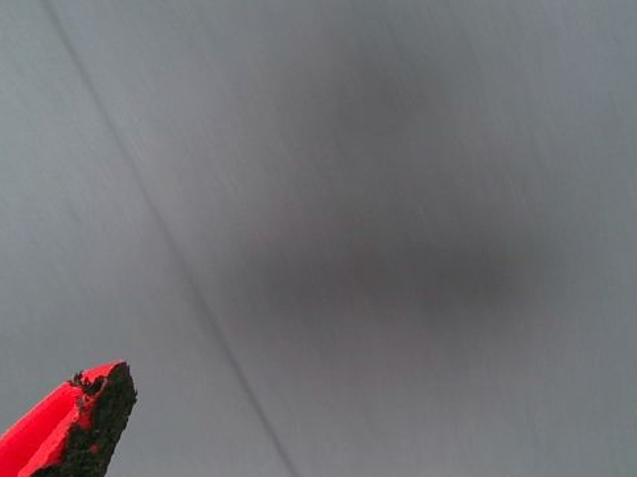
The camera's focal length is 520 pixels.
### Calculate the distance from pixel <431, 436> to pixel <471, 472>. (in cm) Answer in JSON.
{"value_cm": 3.0}

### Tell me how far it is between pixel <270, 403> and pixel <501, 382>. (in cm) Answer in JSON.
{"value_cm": 10.0}

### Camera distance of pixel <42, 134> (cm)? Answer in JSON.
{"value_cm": 18.0}

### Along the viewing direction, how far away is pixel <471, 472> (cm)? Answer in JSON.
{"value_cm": 23.4}

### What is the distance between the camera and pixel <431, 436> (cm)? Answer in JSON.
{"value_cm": 22.7}

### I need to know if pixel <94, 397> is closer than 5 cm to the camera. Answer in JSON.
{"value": false}

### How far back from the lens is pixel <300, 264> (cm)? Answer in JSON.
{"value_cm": 19.7}

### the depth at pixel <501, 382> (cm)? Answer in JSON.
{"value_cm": 21.7}

